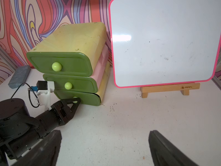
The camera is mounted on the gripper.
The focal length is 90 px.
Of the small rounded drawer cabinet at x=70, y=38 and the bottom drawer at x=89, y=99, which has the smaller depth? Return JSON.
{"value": "small rounded drawer cabinet"}
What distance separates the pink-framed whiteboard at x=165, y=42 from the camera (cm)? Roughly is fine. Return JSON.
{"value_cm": 32}
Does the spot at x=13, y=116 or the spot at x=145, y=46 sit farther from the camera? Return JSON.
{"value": "spot at x=145, y=46"}
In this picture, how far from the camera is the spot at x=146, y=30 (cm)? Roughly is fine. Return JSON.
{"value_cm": 31}
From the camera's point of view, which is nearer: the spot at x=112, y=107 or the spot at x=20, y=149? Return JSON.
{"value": "spot at x=20, y=149"}
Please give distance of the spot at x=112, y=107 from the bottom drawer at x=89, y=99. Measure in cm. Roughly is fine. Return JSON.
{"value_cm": 10}
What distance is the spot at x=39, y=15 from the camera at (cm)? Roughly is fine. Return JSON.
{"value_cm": 43}
